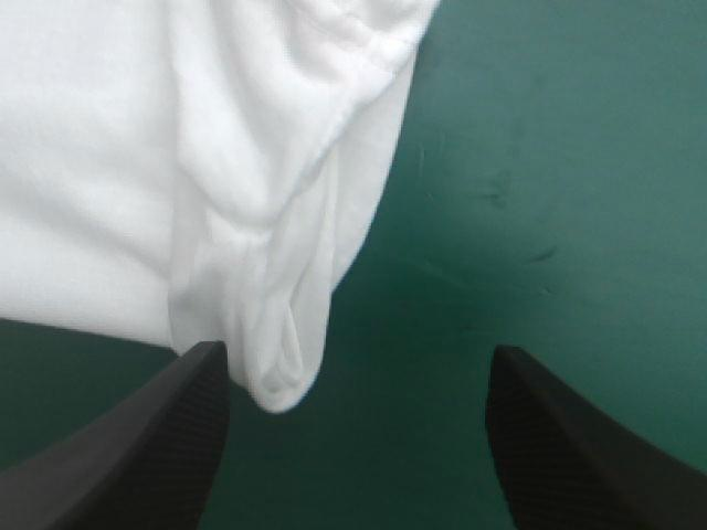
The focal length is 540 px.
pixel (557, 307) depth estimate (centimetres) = 16.1
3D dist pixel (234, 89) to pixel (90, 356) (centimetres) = 9.9
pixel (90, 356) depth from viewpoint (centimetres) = 17.7
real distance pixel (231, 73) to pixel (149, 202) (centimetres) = 4.5
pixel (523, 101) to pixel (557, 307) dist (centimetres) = 6.1
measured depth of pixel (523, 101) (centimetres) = 15.5
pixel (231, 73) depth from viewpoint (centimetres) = 14.4
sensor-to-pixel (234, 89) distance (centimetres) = 14.4
